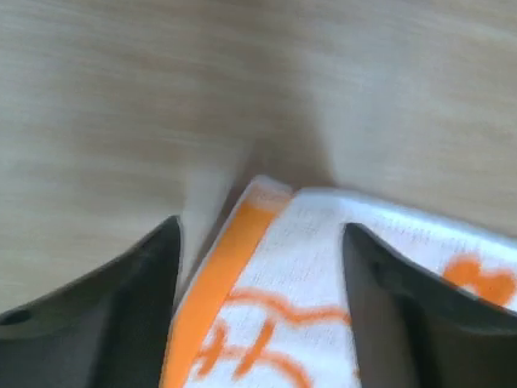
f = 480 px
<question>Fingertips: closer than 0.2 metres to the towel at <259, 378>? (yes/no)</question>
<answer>yes</answer>
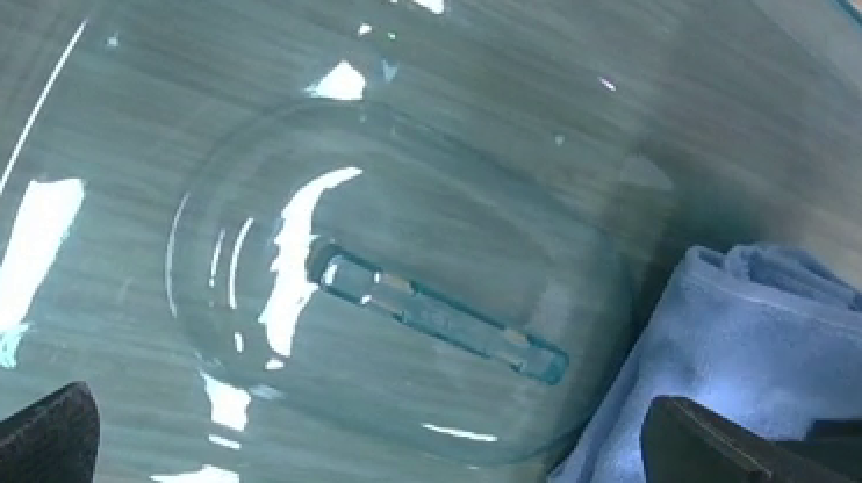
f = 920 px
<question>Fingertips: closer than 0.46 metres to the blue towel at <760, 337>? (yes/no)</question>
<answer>yes</answer>
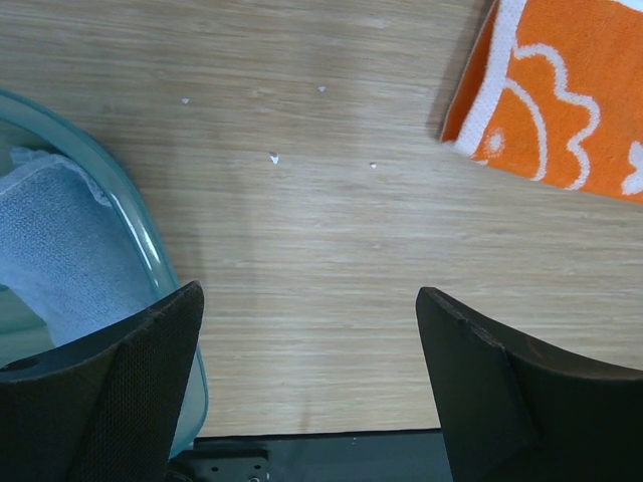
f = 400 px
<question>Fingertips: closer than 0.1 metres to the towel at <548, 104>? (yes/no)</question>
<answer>no</answer>
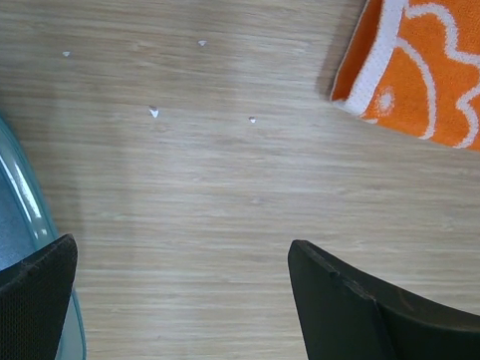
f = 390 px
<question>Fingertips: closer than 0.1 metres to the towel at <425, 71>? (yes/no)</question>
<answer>no</answer>
